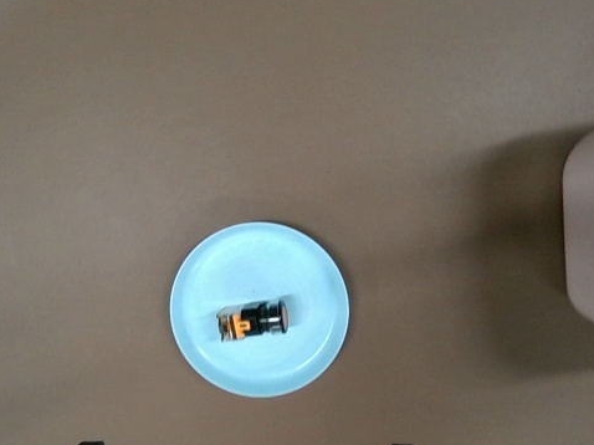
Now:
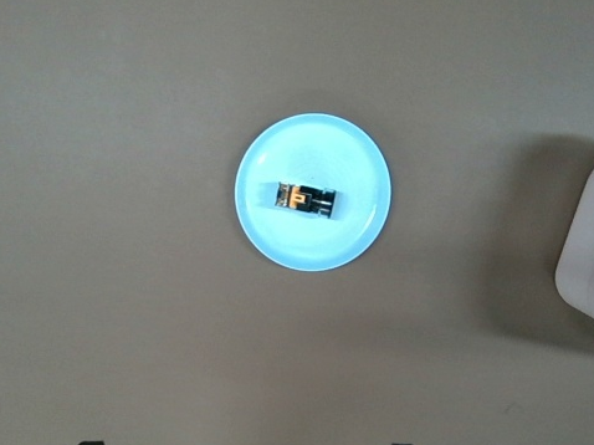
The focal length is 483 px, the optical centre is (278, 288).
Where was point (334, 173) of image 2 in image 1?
[276, 277]
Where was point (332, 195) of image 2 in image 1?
[278, 308]
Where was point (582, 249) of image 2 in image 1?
[587, 264]
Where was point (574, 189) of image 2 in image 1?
[552, 191]
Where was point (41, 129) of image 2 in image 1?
out of view
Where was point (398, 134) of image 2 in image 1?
[328, 209]
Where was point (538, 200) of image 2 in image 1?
[515, 218]
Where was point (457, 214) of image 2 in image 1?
[429, 267]
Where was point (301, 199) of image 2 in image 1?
[246, 326]
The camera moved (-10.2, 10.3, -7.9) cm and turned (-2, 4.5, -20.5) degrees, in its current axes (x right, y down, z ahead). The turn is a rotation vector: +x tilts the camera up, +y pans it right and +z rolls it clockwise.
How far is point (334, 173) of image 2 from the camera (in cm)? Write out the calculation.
Match in image 1: (276, 277)
Lens distortion: small
Without the rotation = (276, 277) rotated by (2, -4.5, 20.5) degrees = (246, 254)
Disparity in x = 246 - 334 = -88 px
Pixels from centre = 246 - 278 = -32 px
Depth = (focal length × move right - pixels from centre × move ahead) / disparity = (483 × (-10.2) - (-32) × (-7.9)) / (-88) = (-4926.6 - 252.8) / (-88) = -5179.4 / (-88) = 58.9 cm
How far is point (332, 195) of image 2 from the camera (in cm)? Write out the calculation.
Match in image 1: (278, 308)
Lens distortion: small
Without the rotation = (278, 308) rotated by (2, -4.5, 20.5) degrees = (237, 284)
Disparity in x = 237 - 332 = -95 px
Pixels from centre = 237 - 278 = -41 px
Depth = (focal length × move right - pixels from centre × move ahead) / disparity = (483 × (-10.2) - (-41) × (-7.9)) / (-95) = (-4926.6 - 323.9) / (-95) = -5250.5 / (-95) = 55.3 cm
